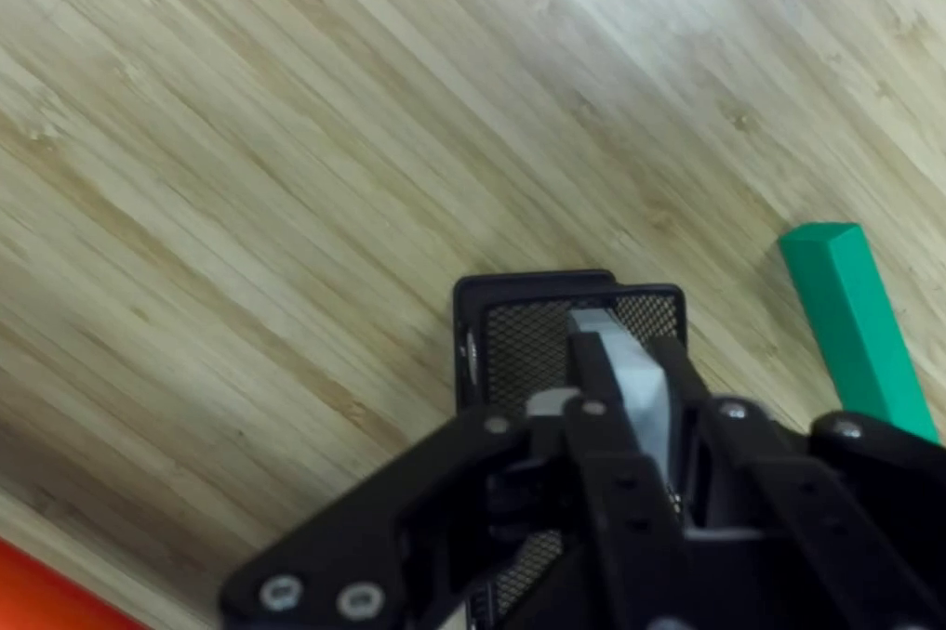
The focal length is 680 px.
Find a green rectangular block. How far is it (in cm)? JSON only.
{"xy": [826, 247], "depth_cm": 23.3}
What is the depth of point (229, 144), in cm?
21.5
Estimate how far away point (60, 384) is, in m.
0.213
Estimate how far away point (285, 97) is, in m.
0.217
